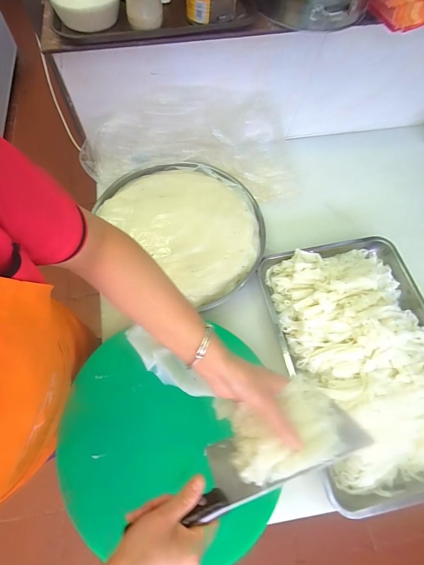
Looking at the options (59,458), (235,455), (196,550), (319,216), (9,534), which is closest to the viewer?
(196,550)

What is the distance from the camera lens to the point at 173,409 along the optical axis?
0.528m

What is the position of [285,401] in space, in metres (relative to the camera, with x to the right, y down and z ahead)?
(0.099, 0.162, 0.412)

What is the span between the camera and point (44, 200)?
245 millimetres

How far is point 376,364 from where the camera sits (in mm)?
571

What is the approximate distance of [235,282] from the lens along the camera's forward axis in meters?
0.639

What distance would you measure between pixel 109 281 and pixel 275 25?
0.582m

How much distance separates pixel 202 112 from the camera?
0.661 m

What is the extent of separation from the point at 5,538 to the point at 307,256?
4.852 ft

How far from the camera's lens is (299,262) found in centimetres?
64.1

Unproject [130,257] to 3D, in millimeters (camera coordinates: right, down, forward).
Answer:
(-108, -34, 355)

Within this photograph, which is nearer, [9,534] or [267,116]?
[267,116]

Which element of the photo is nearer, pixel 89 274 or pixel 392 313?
pixel 89 274

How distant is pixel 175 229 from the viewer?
63.1 centimetres

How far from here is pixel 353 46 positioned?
590mm

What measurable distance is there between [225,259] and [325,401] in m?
0.324

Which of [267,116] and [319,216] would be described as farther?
[319,216]

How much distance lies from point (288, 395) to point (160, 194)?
0.506 metres

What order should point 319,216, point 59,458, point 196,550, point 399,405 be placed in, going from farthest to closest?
point 319,216
point 399,405
point 59,458
point 196,550

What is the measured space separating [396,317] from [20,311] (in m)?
0.640

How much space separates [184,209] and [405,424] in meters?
0.605

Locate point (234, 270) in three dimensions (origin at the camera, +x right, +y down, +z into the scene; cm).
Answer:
(4.8, -3.1, 63.0)

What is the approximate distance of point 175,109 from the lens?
0.624m
